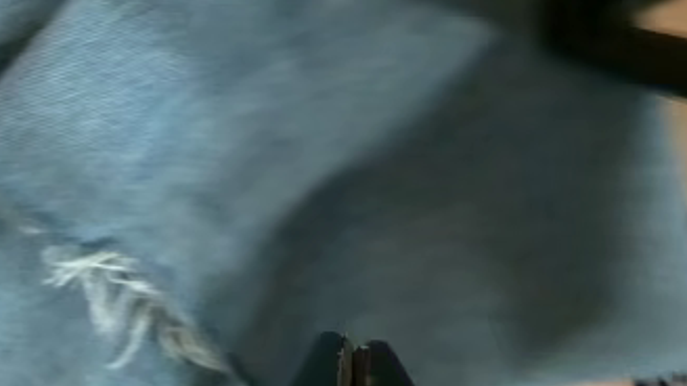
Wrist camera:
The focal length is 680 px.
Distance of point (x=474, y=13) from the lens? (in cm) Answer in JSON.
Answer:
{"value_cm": 15.3}
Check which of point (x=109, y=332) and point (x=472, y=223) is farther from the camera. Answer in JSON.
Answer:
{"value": "point (x=109, y=332)"}
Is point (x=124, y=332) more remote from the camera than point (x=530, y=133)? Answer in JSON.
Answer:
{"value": true}
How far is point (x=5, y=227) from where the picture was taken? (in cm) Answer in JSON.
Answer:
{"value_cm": 16.8}
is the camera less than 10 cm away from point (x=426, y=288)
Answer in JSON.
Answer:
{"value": false}
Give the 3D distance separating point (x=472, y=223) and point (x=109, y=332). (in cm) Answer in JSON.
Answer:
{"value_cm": 9.9}
